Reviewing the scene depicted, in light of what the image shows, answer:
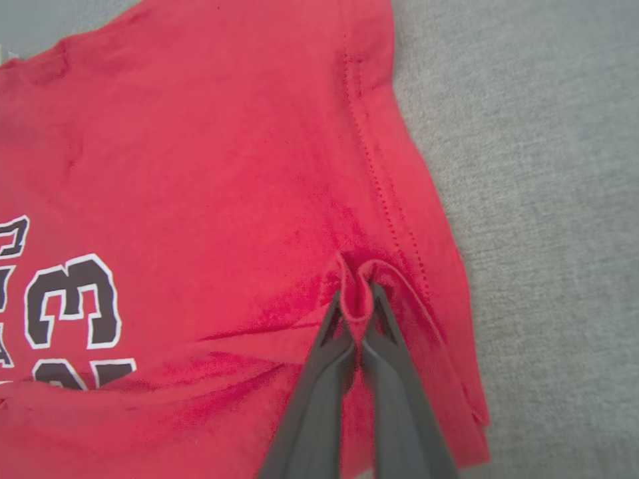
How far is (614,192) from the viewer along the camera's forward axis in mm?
84

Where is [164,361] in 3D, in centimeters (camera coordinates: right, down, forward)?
(-6.2, 4.9, 13.8)

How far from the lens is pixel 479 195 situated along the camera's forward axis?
0.323ft

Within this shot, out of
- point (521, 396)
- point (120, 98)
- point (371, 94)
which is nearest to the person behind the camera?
point (521, 396)

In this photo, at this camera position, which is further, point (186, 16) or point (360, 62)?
point (186, 16)

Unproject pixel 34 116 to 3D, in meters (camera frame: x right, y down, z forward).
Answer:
(-0.157, -0.068, 0.190)

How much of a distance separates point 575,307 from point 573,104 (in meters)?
0.062

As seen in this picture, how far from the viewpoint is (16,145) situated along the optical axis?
19.3 cm

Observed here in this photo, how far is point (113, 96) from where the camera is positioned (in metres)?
0.173

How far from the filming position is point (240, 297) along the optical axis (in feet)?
0.429

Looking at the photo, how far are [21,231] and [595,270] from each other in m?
0.260

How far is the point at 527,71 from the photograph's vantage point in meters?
0.099

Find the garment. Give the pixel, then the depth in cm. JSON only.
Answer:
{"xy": [194, 167], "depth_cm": 14.8}

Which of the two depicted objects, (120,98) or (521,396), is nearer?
(521,396)

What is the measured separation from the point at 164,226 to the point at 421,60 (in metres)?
0.124

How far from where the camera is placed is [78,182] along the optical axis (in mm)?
172

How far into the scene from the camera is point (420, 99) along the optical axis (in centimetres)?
11.1

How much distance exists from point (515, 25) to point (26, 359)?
10.21 inches
